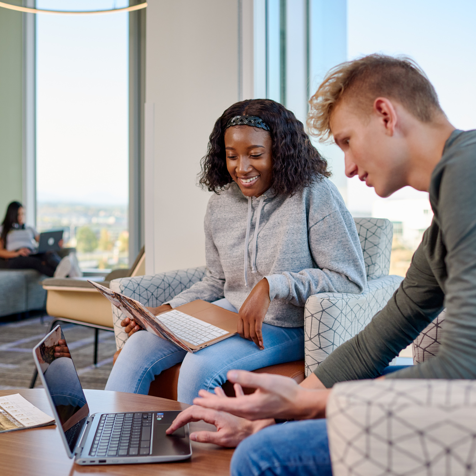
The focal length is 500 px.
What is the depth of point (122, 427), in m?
0.902
